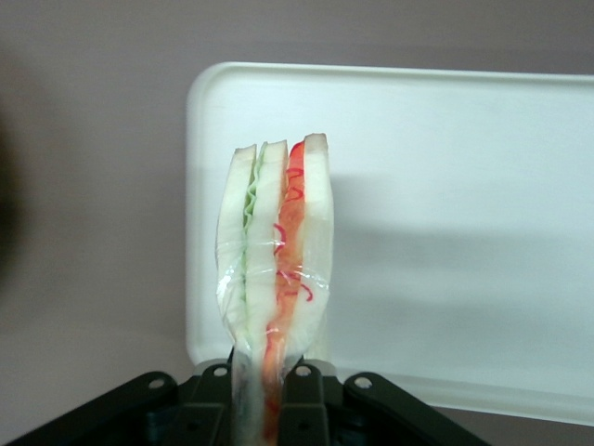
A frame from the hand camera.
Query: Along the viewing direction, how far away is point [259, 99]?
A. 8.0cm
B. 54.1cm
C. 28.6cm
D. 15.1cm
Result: C.
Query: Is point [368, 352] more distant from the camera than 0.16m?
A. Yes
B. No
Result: A.
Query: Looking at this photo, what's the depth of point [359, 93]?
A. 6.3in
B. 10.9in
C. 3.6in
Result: B.
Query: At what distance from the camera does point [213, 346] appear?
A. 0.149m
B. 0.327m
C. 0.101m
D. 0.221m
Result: B.
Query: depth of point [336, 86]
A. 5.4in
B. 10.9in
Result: B.
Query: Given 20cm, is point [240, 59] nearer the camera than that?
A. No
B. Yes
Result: A.
